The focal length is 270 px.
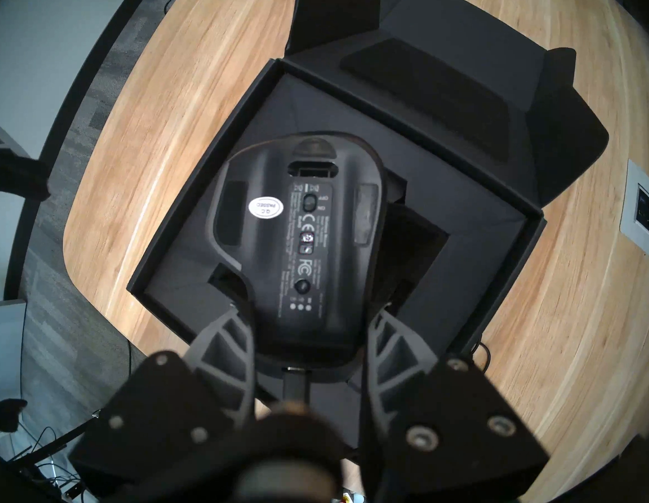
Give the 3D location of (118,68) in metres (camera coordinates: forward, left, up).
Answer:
(1.154, 1.116, 0.989)

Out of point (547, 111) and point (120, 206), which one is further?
point (120, 206)

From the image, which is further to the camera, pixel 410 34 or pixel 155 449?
pixel 410 34

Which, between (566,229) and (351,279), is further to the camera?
(566,229)

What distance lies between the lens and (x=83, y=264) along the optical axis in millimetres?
361

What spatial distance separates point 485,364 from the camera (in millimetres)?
317

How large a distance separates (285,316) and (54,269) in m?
1.81

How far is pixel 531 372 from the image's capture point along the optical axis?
0.31m

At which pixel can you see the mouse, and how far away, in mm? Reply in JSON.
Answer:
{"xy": [295, 236], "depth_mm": 110}

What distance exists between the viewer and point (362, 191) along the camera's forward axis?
0.11m

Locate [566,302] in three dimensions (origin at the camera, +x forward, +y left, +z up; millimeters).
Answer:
(309, -312, -68)

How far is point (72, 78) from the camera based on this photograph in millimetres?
1055

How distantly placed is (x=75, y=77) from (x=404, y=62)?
5.948ft

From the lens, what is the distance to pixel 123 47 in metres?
1.15

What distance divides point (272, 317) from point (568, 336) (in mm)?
405

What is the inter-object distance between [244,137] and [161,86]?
11.57 inches

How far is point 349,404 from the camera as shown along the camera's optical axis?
18.5cm

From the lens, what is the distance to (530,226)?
0.17m
